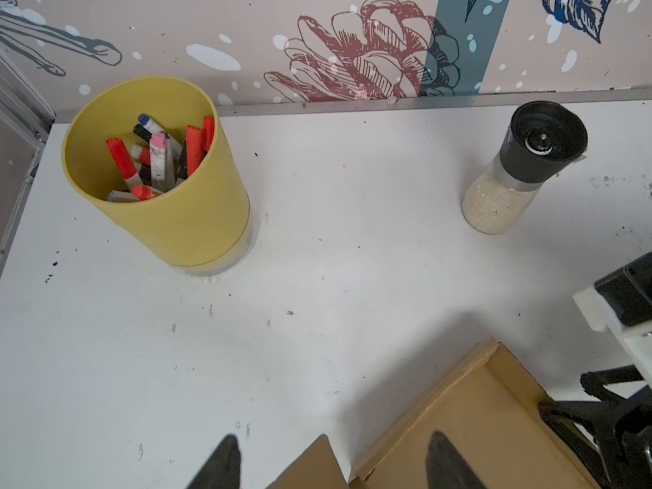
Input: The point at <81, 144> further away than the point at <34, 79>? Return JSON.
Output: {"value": false}
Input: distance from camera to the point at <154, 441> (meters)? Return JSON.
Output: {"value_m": 0.317}
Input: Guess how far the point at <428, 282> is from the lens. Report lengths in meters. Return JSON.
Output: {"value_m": 0.371}
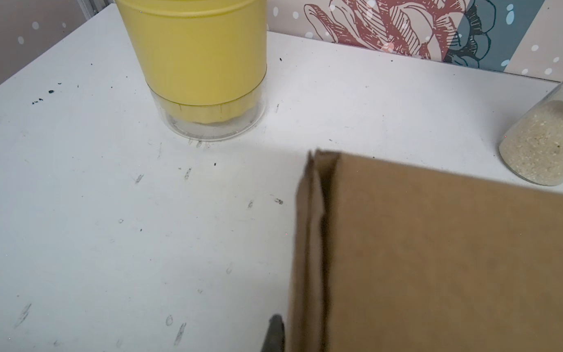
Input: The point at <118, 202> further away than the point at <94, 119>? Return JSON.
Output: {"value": false}
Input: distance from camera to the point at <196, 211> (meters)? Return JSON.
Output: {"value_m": 0.224}
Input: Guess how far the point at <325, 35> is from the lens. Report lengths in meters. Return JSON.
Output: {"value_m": 0.423}
